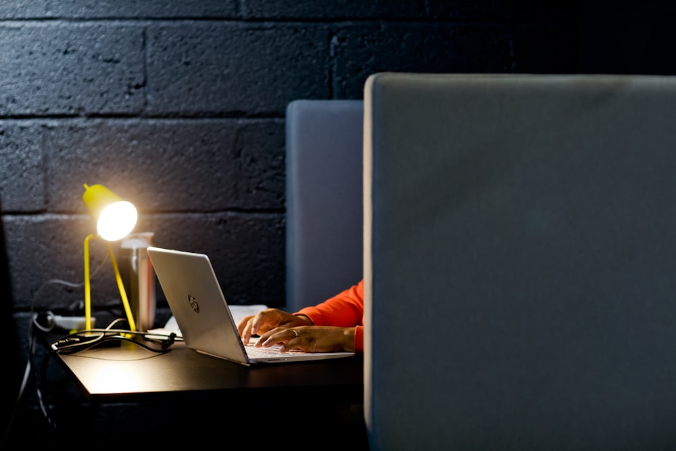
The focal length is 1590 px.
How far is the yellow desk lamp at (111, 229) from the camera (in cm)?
312.2
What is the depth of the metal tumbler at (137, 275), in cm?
311.7
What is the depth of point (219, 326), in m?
2.870
